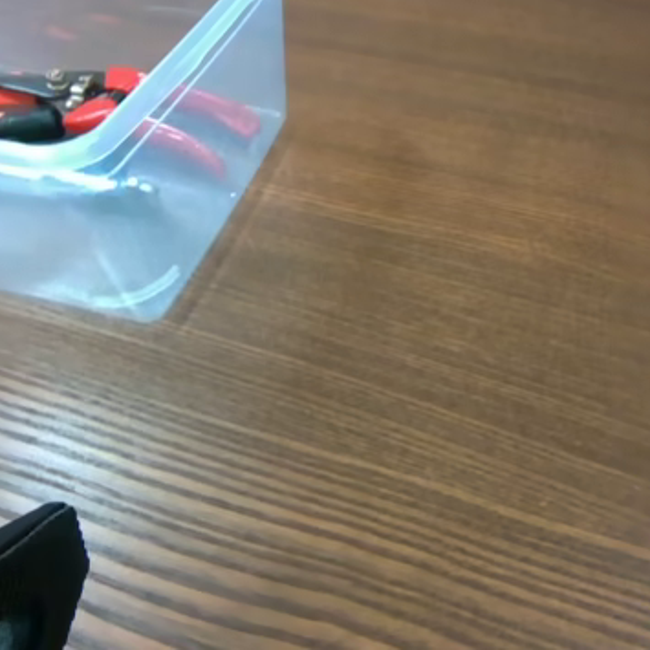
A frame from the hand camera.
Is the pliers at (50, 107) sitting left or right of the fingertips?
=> left
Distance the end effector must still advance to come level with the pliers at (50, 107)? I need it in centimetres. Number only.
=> 27.0
